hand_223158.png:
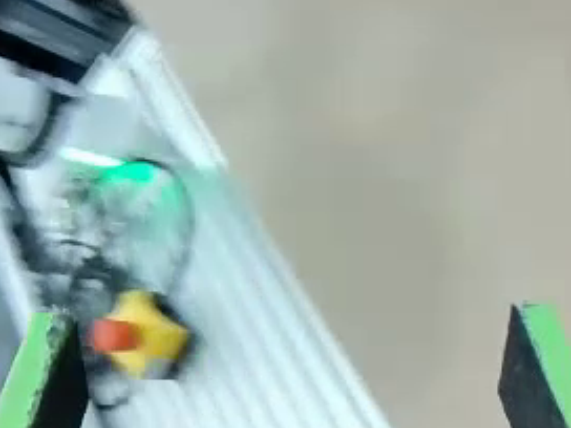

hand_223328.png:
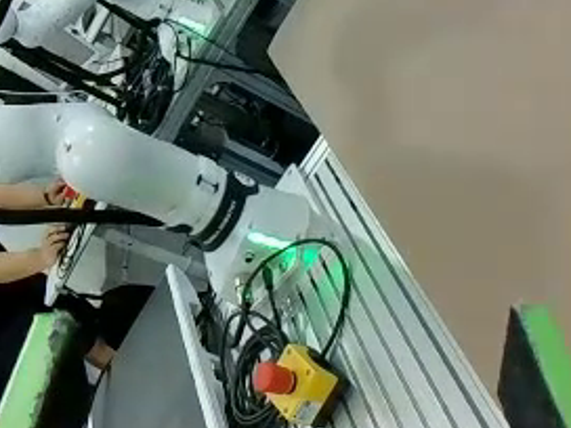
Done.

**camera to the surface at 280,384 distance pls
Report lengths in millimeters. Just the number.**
904

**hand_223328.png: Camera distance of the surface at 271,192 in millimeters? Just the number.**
1149

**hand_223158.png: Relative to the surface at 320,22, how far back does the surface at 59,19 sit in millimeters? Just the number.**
1699

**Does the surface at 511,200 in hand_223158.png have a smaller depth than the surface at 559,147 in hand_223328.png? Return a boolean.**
True

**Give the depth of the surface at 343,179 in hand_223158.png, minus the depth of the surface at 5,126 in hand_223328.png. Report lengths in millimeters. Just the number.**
-376

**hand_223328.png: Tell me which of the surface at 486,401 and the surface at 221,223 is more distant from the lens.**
surface at 221,223

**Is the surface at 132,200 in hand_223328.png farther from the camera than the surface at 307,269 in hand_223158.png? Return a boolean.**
True

